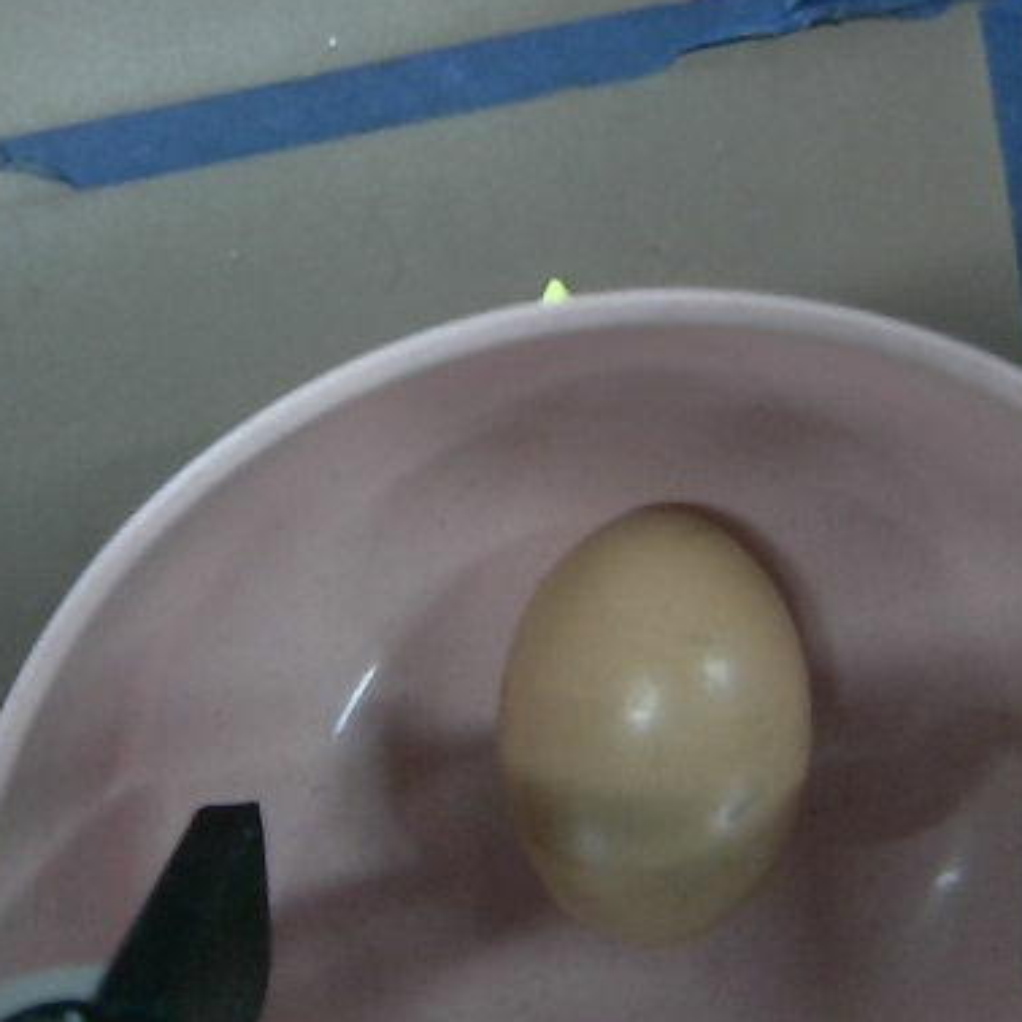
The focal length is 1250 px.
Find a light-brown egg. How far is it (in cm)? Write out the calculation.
Pixel: (658, 690)
Edge pixels: (654, 509), (654, 942)
Apparent size = 942 - 509 = 433 px
Actual size ≈ 5.8 cm
Distance = focal length × actual size / apparent size = 1250 × 5.8 / 433 = 16.7 cm
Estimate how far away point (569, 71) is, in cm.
18.5
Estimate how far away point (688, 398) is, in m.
0.162
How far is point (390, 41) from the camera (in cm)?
18.5
